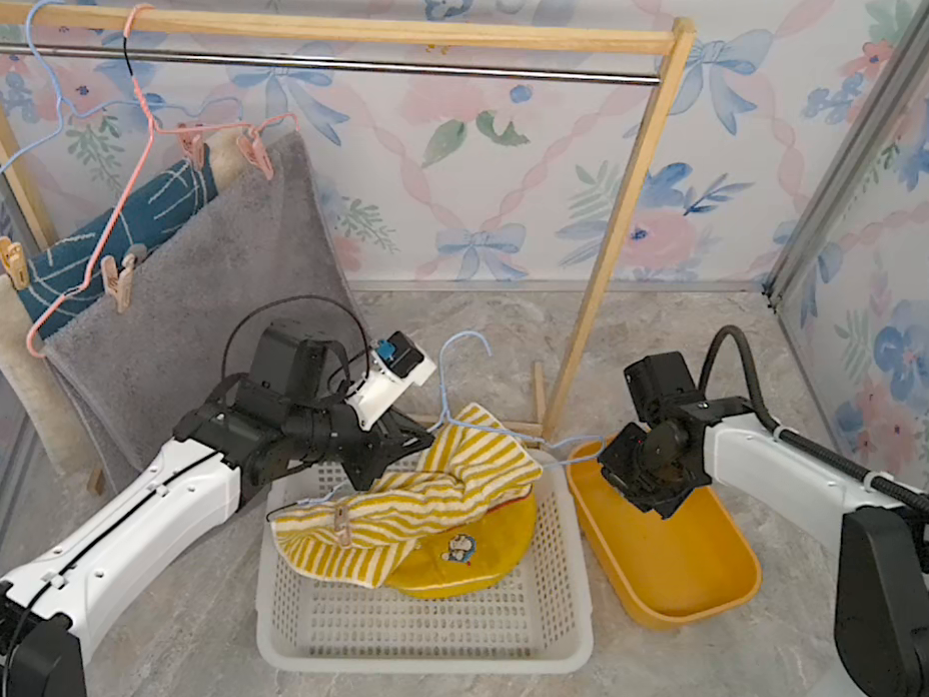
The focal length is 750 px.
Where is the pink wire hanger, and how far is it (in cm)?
(89, 282), 65.5 cm
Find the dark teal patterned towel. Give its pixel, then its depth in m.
(62, 272), 0.731 m
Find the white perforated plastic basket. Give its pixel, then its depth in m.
(538, 617), 0.875 m
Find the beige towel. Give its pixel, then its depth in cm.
(0, 316), 71.3 cm
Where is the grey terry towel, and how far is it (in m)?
(261, 253), 0.850 m
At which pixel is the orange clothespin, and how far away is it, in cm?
(11, 253), 66.6 cm
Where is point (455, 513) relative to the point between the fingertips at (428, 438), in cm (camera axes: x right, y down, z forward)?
3.1, 8.3, 2.1
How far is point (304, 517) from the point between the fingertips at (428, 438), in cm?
15.8
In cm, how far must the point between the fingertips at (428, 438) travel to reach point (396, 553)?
16.0
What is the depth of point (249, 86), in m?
1.002
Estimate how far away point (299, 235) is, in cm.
93.3
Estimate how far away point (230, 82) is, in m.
0.997
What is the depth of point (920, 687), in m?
0.470
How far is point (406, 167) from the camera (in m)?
1.097
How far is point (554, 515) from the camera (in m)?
0.887
